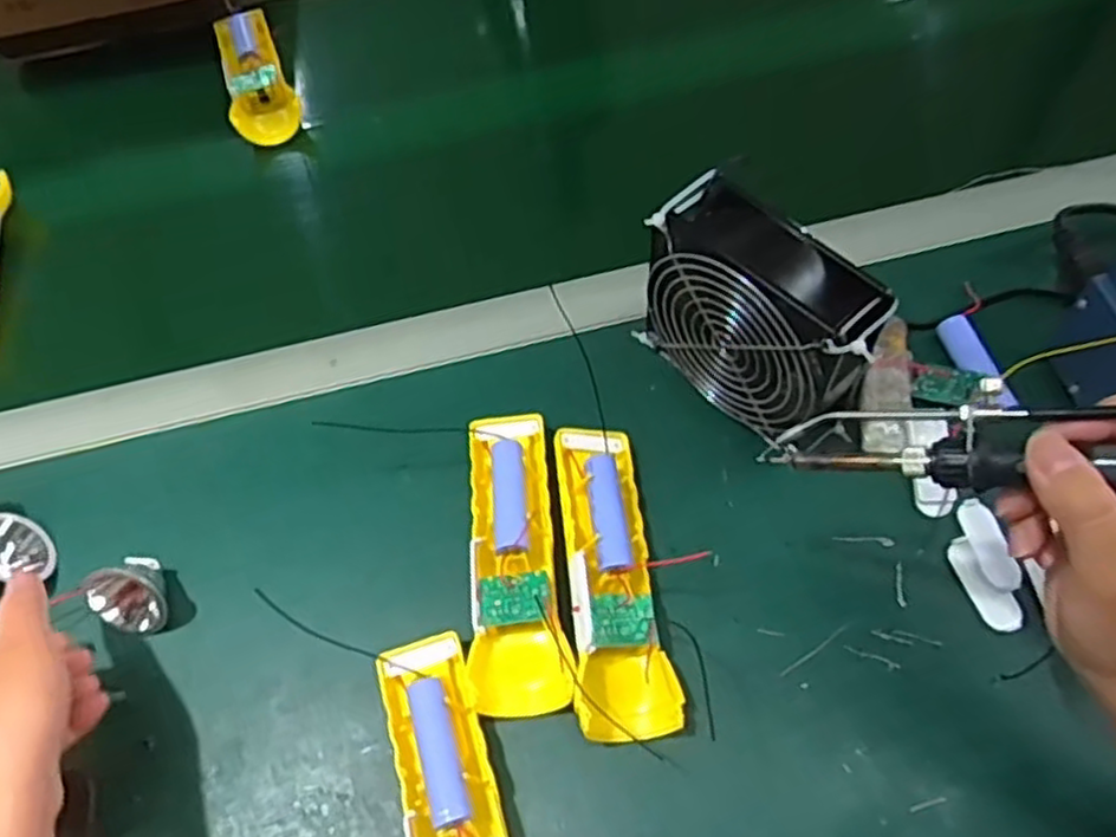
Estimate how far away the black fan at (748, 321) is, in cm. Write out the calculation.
Edge pixels: (645, 221), (864, 376)
Real size: about 14.6 cm
Apparent size = sqrt((864 - 645)^2 + (376 - 221)^2) = 268 px
Focal length: about 830 px
Depth = focal length * real size / apparent size = 830 * 14.6 / 268 = 45.2 cm
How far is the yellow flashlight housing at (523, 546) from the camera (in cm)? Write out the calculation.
Edge pixels: (521, 415), (519, 719)
Real size: about 16.3 cm
Apparent size = sqrt((521 - 519)^2 + (719 - 415)^2) = 304 px
Depth = focal length * real size / apparent size = 830 * 16.3 / 304 = 44.5 cm
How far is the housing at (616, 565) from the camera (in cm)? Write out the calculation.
Edge pixels: (606, 431), (630, 741)
Real size: about 16.4 cm
Apparent size = sqrt((630 - 606)^2 + (741 - 431)^2) = 311 px
Depth = focal length * real size / apparent size = 830 * 16.4 / 311 = 43.8 cm
